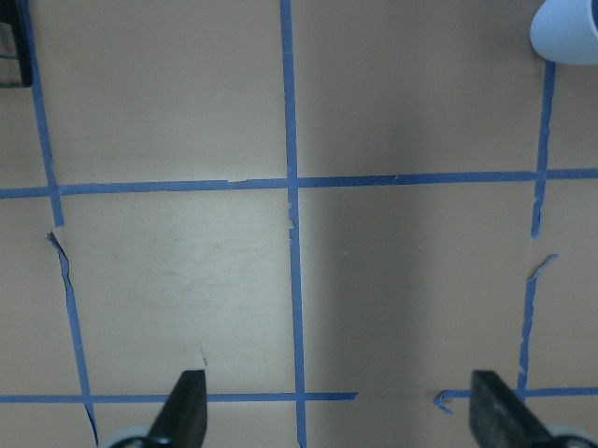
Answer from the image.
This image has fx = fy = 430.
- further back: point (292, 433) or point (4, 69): point (292, 433)
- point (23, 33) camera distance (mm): 400
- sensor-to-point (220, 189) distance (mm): 429
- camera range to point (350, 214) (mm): 431
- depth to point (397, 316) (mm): 454
